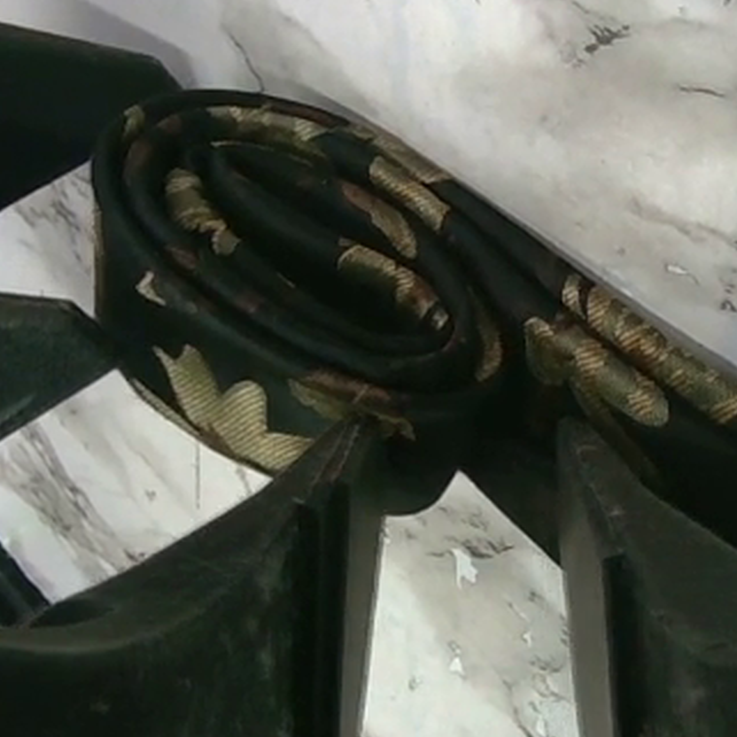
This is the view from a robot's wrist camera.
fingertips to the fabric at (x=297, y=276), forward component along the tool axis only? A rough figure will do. 2 cm
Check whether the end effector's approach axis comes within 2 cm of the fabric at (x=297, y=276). no
